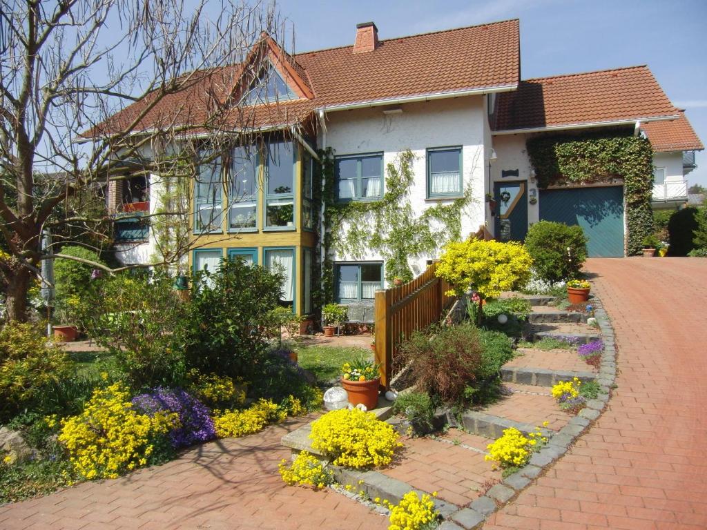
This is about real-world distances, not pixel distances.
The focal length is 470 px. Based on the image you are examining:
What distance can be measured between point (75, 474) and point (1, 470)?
675 mm

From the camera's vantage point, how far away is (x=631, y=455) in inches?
164

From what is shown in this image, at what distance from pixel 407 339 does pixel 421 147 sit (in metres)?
8.13

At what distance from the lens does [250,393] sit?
645 centimetres

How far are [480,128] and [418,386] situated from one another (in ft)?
30.3

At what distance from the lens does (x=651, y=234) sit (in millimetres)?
15633

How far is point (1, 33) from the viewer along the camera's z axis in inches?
188

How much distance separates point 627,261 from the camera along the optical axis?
14.0 m

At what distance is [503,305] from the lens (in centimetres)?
875

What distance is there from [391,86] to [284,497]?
1214 centimetres

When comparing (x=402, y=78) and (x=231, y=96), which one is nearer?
(x=231, y=96)

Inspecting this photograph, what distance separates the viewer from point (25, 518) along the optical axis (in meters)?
3.84

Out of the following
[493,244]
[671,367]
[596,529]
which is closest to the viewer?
[596,529]

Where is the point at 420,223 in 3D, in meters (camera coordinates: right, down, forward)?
(1.89, -1.15, 13.12)

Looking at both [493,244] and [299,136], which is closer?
[299,136]

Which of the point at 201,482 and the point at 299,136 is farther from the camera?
the point at 299,136

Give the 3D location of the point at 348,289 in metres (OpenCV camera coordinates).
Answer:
(-0.15, 0.72, 13.81)

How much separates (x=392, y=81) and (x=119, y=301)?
11.0 m

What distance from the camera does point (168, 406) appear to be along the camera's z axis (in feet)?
17.3

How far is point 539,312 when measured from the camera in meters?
9.11

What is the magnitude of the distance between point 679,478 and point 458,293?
441 cm

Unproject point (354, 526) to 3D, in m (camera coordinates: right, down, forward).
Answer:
(0.01, 1.98, 3.53)

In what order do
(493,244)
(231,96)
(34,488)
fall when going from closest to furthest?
(34,488) → (231,96) → (493,244)
